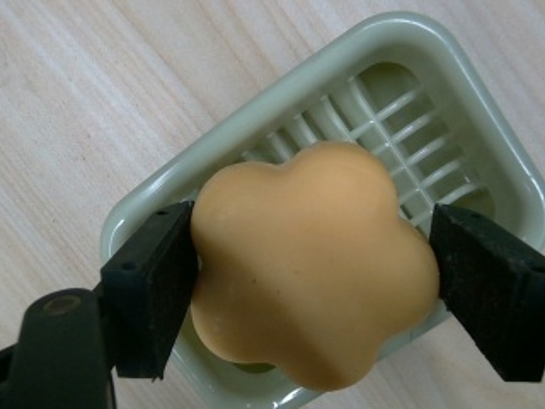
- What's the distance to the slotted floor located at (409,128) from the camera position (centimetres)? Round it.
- 12 cm.
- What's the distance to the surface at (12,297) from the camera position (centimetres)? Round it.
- 15 cm.
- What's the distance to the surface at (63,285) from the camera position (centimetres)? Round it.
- 15 cm.
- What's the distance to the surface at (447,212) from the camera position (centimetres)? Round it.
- 9 cm.
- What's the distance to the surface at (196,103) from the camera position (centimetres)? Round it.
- 14 cm.
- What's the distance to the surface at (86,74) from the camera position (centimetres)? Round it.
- 14 cm.
